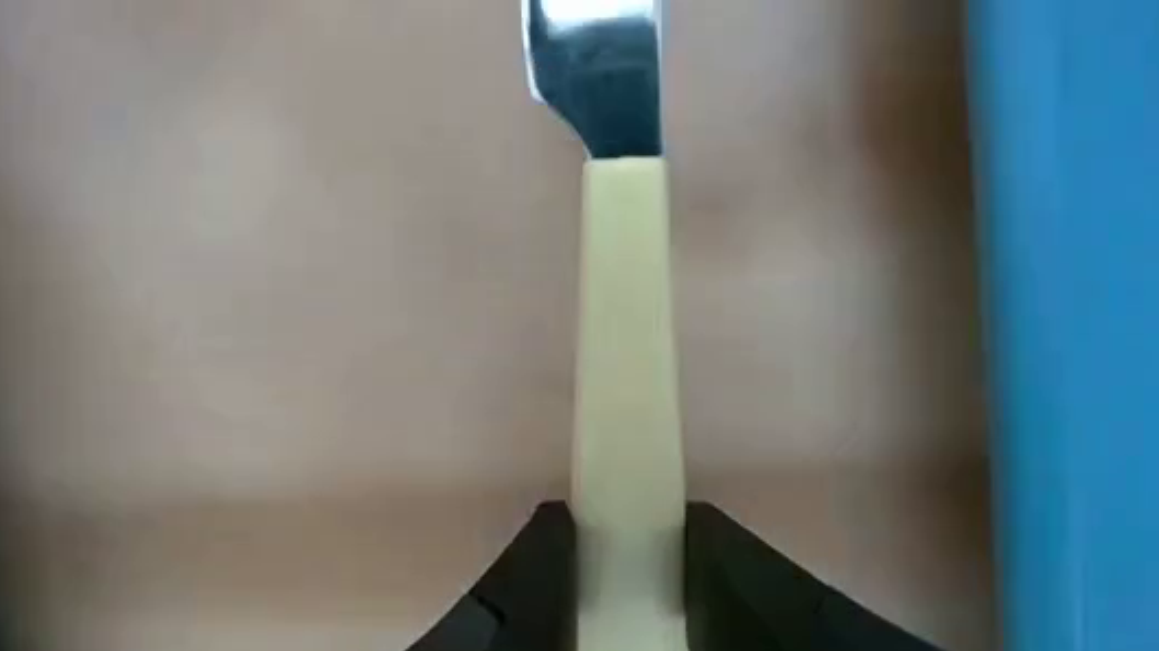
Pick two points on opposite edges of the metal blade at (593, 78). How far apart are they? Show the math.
Real size ≈ 2.0 cm
Edges: (529, 80), (658, 78)
Size in pixels = √((658 − 529)² + (80 − 78)²) = 129 px
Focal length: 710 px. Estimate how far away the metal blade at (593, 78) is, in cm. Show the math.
Depth = focal length × real size / size in pixels = 710 × 2.0 / 129 = 11.0 cm
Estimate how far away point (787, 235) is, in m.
0.112
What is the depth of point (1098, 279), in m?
0.102
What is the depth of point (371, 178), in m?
0.116
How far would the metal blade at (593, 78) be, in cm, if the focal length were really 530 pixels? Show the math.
Depth = focal length × real size / size in pixels = 530 × 2.0 / 129 = 8.2 cm
